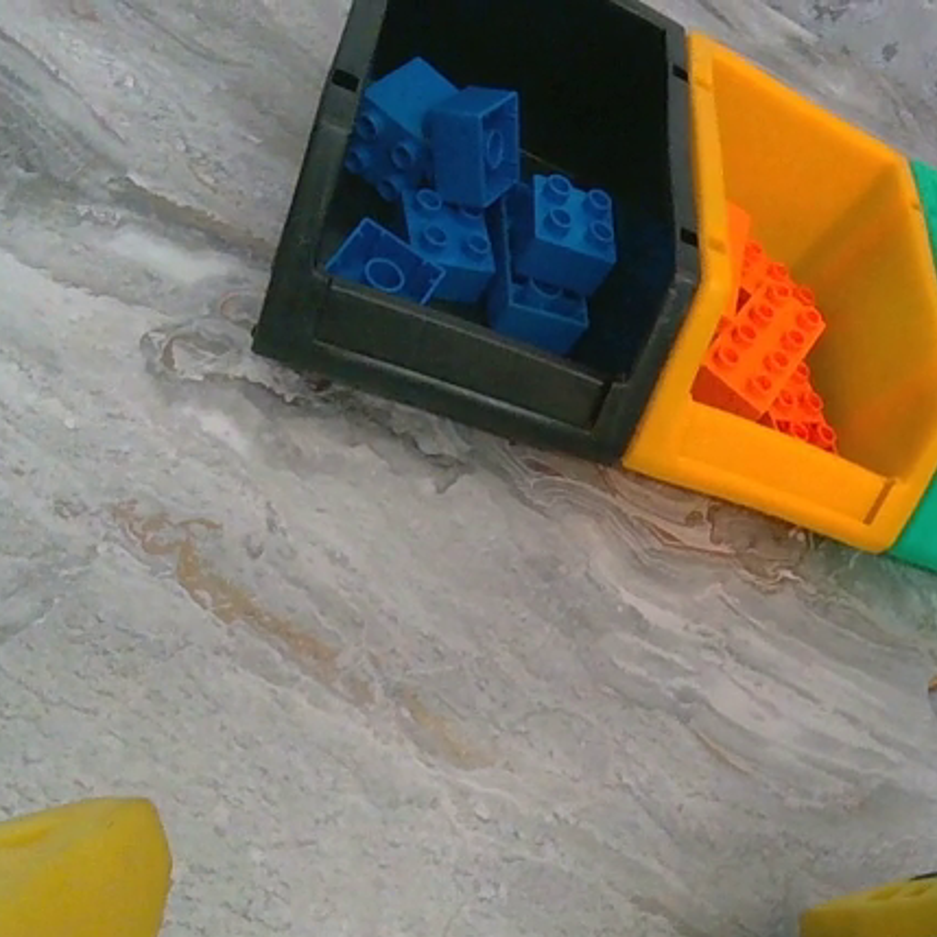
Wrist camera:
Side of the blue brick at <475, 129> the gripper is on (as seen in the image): right
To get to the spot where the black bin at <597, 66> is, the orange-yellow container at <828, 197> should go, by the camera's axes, 107 mm to the left, 34 mm up and 49 mm back.
